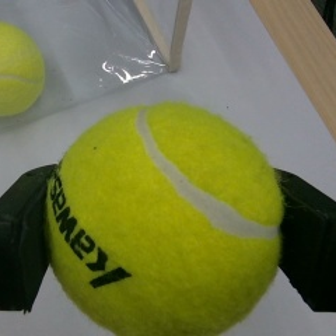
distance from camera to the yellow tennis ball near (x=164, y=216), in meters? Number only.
0.06
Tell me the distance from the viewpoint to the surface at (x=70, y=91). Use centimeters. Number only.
25
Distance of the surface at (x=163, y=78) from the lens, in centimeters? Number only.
28
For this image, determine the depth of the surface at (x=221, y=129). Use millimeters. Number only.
78
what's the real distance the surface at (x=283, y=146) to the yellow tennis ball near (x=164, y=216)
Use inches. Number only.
10
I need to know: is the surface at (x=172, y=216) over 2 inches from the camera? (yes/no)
yes
